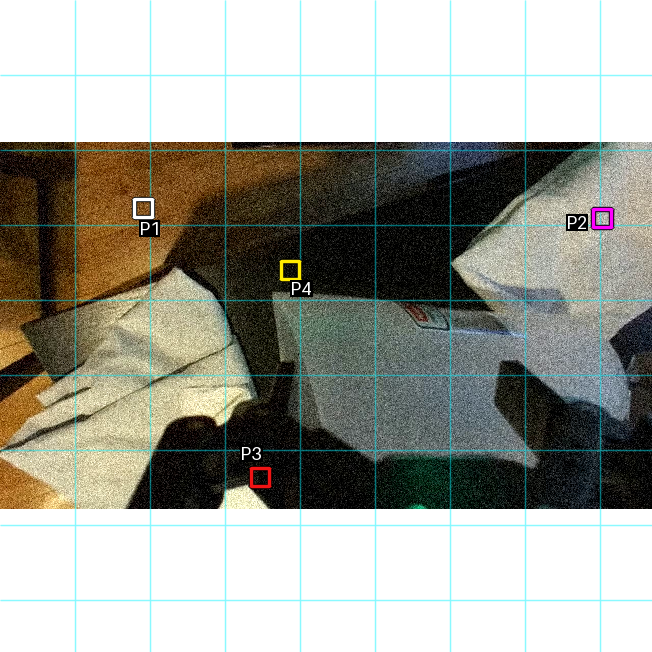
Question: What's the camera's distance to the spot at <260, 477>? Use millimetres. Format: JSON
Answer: {"estimate_mm": 117}

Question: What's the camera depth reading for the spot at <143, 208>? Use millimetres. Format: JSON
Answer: {"estimate_mm": 1032}

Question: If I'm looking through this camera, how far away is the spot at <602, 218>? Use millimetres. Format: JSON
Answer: {"estimate_mm": 475}

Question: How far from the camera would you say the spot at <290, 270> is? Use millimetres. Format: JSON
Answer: {"estimate_mm": 410}

